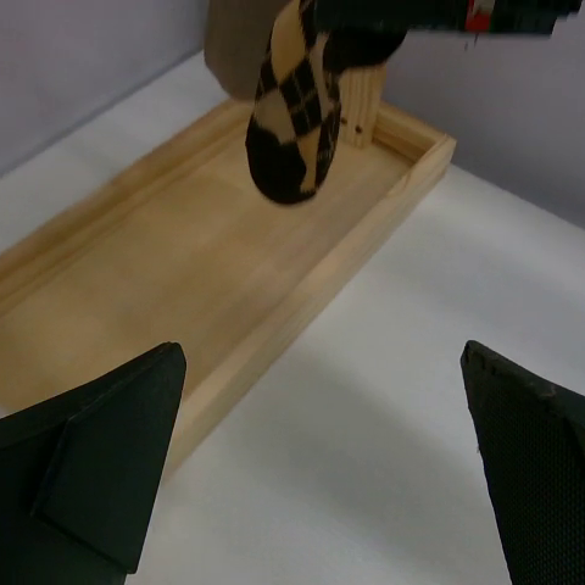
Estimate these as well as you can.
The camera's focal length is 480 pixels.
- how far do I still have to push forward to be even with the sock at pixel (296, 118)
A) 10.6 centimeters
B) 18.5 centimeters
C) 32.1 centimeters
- B
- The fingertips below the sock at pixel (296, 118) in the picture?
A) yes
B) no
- A
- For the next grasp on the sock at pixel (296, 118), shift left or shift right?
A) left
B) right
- A
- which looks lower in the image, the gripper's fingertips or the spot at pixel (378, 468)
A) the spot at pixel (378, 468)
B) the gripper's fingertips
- A
